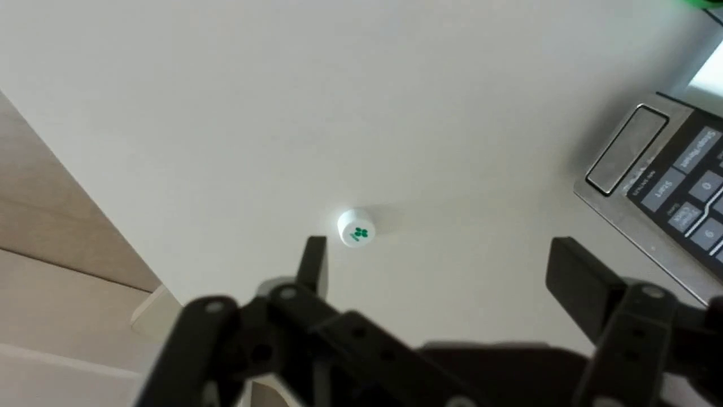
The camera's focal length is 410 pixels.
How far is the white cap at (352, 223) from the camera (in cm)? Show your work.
Physical span ~ 3.2 cm
Opposite edges: (347, 211), (363, 245)
Apparent span = sqrt((363 - 347)**2 + (245 - 211)**2) = 38 px
Depth = focal length * physical span / apparent span = 410 * 3.2 / 38 = 34.5 cm
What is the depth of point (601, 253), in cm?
41.3
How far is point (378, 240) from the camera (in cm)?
36.4
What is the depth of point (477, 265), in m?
0.401
